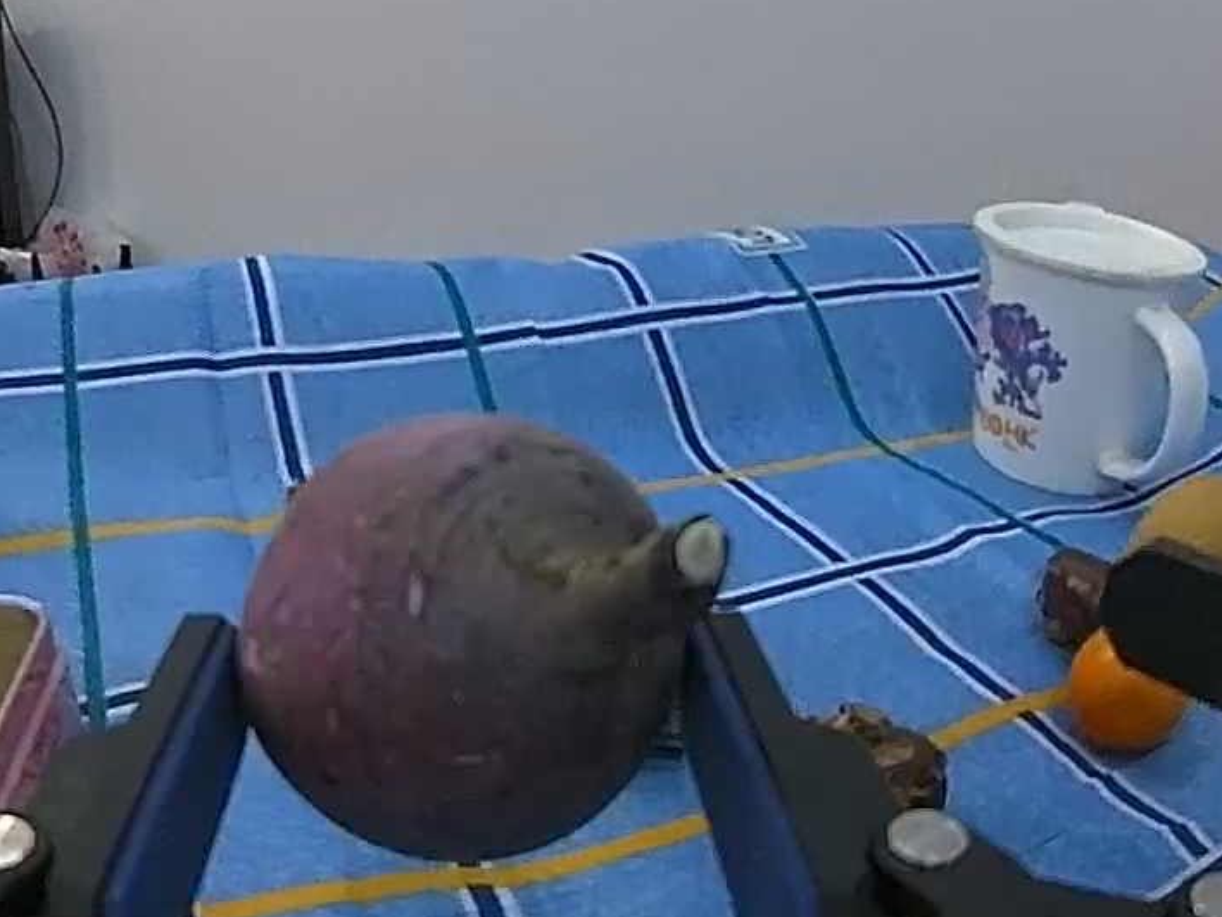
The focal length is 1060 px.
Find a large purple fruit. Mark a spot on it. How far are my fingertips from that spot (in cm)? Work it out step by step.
Where the fingertips would meet: pixel (461, 645), depth ≈ 13.1 cm
Large purple fruit: pixel (468, 610), depth ≈ 9.8 cm
Forward = object depth - fingertip depth = 9.8 - 13.1 = -3.3 cm
Right of the fingertips ≈ 0.1 cm
Down from the fingertips ≈ -1.2 cm
Total distance = √(forward² + right² + down²) = √((-3.3)² + 0.1² + (-1.2)²) = 3.5 cm
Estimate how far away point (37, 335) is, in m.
0.387
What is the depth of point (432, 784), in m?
0.096
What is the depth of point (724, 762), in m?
0.096
